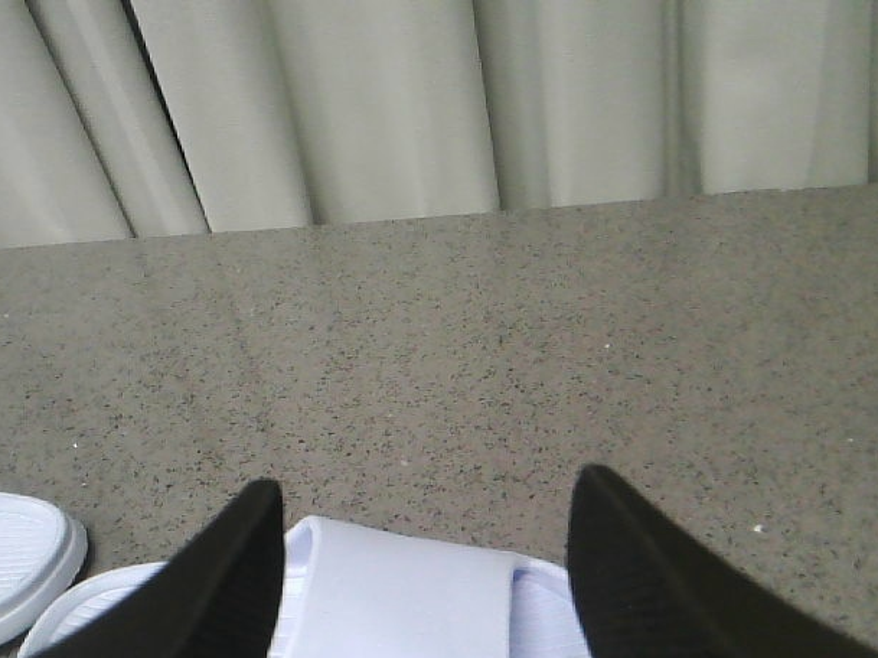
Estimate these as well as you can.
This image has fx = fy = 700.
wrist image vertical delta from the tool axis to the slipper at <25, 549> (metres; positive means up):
-0.138
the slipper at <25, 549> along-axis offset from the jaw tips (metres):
0.176
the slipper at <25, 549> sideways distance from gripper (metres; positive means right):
-0.184
